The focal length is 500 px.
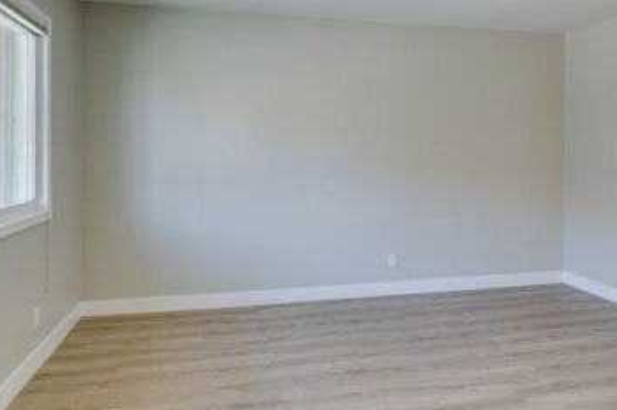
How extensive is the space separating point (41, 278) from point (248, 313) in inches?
57.9

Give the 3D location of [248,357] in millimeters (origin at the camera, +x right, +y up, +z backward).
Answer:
(-349, -907, -3213)

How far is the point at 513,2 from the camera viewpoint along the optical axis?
354 centimetres

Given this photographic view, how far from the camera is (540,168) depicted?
460cm

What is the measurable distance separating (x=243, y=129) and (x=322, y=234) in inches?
42.9

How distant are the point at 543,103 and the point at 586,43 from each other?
0.64 m

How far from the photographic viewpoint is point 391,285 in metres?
4.44

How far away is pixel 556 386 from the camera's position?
8.90 ft

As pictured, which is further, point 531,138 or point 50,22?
point 531,138

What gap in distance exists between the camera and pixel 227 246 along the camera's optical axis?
13.7 feet

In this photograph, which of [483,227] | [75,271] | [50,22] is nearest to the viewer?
[50,22]

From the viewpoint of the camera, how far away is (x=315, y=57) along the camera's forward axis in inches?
162

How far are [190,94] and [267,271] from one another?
1.55m

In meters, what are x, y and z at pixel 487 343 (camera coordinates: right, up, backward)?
(1.18, -0.89, -3.32)

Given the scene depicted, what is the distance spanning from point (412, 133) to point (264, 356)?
224cm

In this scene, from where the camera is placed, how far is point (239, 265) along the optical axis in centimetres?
420

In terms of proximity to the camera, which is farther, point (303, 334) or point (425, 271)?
point (425, 271)

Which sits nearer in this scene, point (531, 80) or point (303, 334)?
point (303, 334)

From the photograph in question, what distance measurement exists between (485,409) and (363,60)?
2.83 m

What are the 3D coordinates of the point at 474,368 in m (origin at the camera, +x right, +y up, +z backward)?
(0.97, -0.93, -2.97)

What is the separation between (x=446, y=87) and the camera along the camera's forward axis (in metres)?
4.37

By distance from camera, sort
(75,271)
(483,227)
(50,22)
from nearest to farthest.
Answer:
(50,22) → (75,271) → (483,227)

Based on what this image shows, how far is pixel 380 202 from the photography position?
14.3 feet
